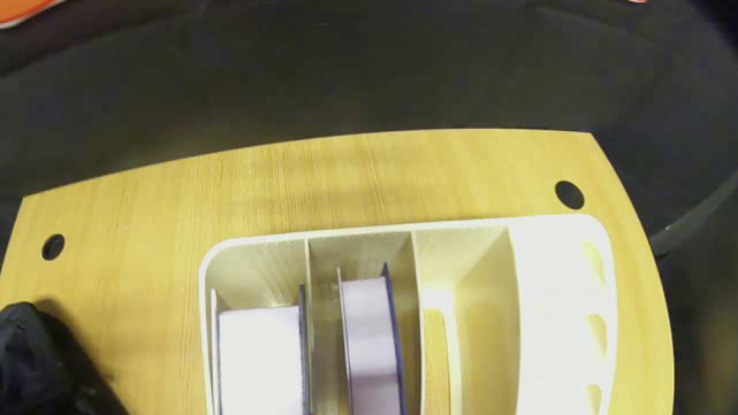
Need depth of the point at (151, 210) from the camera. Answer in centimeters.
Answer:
Roughly 48.7 cm.
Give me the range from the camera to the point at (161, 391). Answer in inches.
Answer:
That's 13.6 in.
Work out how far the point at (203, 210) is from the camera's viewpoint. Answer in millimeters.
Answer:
Looks like 489 mm.
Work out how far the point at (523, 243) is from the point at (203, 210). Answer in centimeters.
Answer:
Roughly 41.8 cm.
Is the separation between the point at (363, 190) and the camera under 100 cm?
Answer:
yes
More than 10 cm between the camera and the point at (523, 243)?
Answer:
yes
